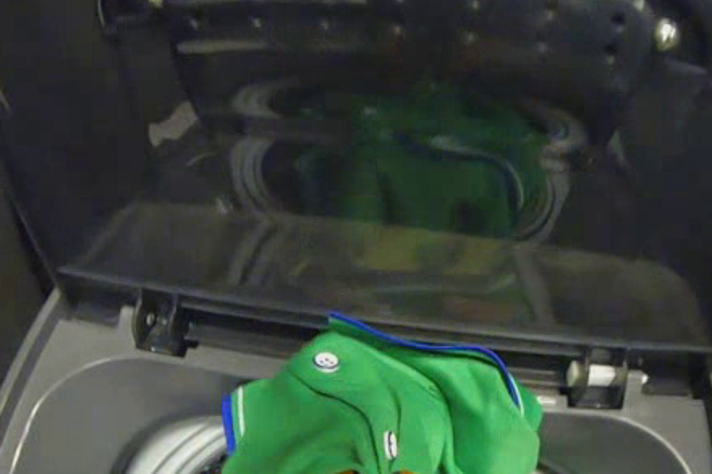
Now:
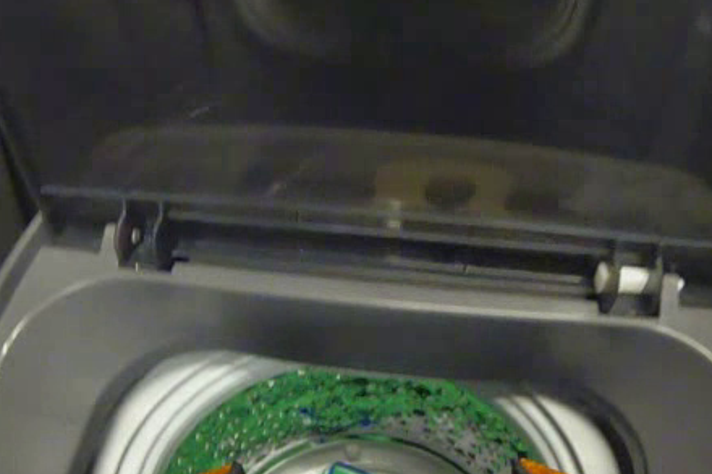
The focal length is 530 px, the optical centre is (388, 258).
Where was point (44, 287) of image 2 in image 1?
[65, 360]
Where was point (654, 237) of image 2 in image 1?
[623, 342]
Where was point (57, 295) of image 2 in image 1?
[78, 369]
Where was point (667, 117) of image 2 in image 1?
[646, 245]
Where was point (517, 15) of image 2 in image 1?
[513, 159]
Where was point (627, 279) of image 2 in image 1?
[595, 375]
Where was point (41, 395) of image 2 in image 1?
[62, 456]
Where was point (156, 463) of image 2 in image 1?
out of view
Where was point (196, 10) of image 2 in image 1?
[209, 133]
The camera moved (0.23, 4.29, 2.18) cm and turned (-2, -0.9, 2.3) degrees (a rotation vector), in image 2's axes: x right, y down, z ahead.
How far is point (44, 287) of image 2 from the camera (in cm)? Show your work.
Match in image 1: (65, 360)
Lens distortion: too large to triangulate
Estimated depth ≈ 21.8 cm
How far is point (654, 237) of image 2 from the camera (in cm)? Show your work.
Match in image 1: (623, 342)
Lens distortion: too large to triangulate
Estimated depth ≈ 21.9 cm
